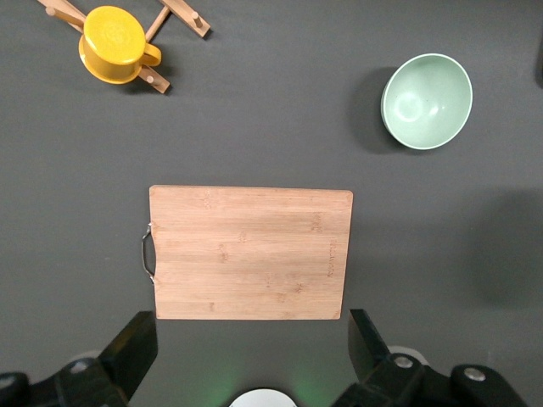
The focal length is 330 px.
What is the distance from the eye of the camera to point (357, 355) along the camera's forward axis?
0.13m

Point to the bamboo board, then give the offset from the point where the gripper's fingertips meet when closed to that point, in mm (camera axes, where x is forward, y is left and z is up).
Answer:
(249,253), offset (395, 31, -16)

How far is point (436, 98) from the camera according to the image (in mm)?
512

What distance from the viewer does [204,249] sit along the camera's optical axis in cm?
55.3

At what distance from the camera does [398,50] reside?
509 millimetres

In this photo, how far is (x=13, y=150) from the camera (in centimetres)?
50.4

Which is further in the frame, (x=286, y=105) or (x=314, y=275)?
(x=314, y=275)

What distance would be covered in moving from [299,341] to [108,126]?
1.641ft

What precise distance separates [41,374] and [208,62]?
0.63 meters

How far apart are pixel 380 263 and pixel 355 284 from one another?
59 millimetres

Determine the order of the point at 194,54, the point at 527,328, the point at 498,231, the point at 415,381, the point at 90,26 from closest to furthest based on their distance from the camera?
the point at 415,381 → the point at 90,26 → the point at 194,54 → the point at 498,231 → the point at 527,328

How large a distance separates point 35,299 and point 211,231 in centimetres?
33.5

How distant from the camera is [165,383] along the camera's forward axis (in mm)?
624

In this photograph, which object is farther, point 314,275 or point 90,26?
point 314,275

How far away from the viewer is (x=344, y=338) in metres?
0.63

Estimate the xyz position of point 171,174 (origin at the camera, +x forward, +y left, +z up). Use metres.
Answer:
(0.530, 0.165, 0.053)

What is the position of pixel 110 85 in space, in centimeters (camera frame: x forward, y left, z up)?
(49.2, 24.6, 18.4)

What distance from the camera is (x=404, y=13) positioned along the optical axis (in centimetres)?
49.7
